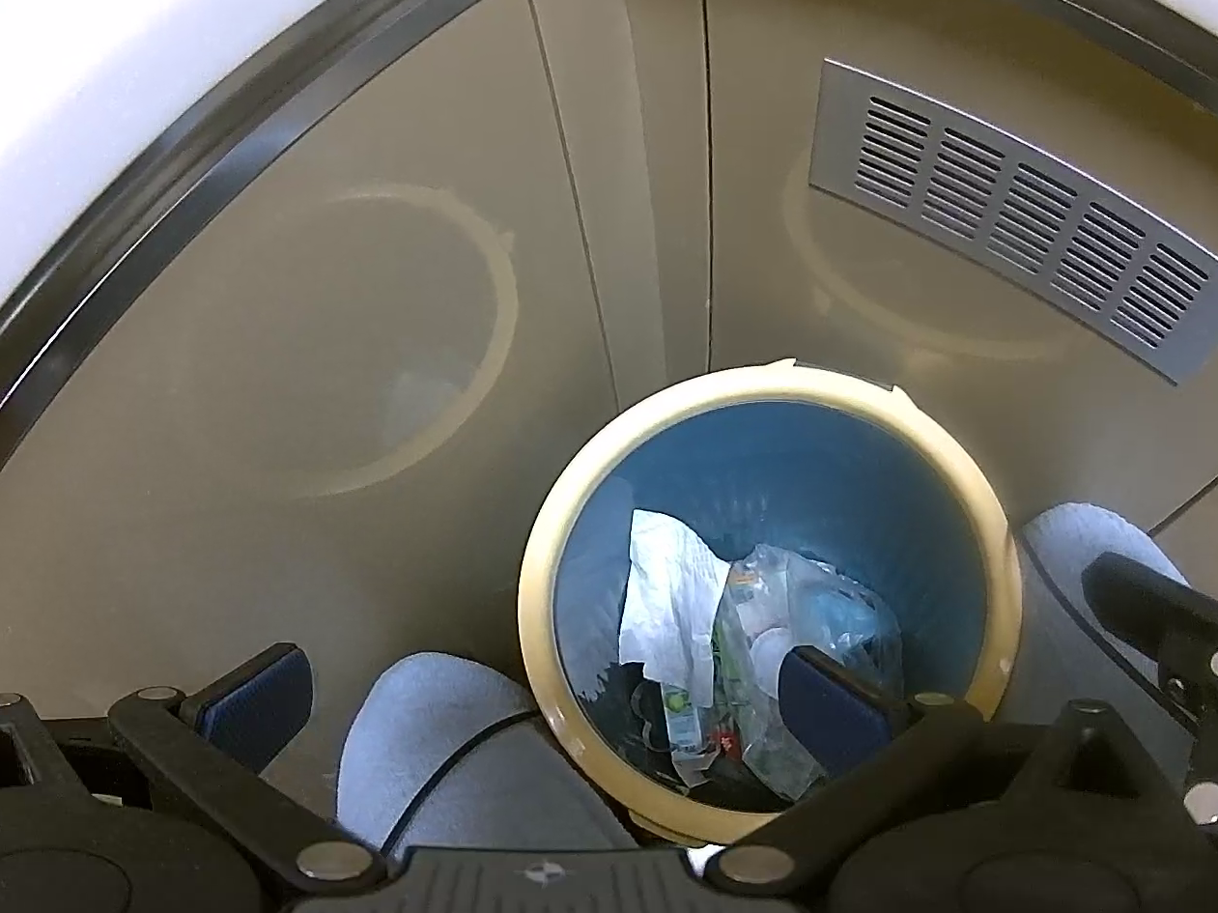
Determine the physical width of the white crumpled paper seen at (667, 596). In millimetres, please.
71
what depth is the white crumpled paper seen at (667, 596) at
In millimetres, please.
534
